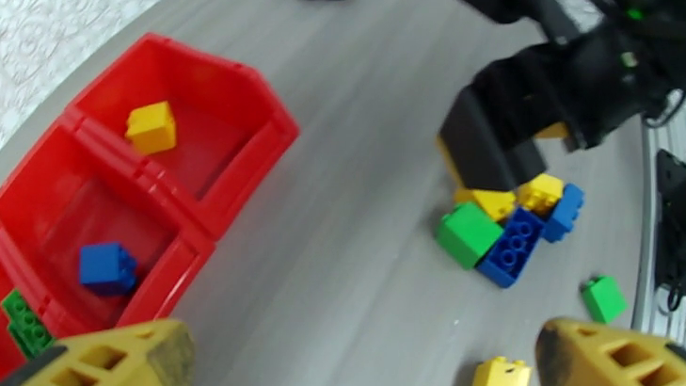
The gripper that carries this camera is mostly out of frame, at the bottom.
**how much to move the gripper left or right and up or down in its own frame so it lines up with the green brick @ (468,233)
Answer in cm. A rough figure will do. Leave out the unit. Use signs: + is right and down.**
[8, 10]

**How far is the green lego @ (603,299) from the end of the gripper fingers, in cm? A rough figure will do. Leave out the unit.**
29

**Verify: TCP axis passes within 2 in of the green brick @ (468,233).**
No.

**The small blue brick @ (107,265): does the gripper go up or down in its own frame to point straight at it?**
down

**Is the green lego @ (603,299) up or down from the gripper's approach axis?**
down

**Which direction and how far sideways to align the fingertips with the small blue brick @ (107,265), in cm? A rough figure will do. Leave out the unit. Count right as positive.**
-19

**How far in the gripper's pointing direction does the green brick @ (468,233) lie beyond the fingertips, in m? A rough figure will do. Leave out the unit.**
0.17

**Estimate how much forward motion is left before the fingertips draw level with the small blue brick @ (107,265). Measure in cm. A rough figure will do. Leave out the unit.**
12

